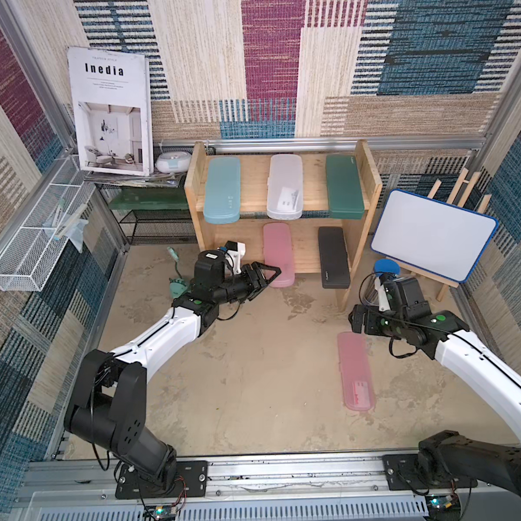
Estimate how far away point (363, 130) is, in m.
0.956
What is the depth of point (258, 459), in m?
0.784
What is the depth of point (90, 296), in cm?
106.0
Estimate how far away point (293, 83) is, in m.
0.842
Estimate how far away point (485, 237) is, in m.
0.914
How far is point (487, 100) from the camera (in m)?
0.888
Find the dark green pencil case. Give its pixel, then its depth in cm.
(345, 201), 69.4 cm
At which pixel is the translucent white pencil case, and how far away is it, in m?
(284, 190), 0.704 m
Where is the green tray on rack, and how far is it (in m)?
(130, 199), 1.004 m
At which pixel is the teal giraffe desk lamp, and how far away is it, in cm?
(173, 254), 86.9 cm
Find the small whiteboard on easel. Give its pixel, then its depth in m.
(430, 239), 1.080 m
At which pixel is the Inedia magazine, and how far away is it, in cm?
(112, 101), 78.1 cm
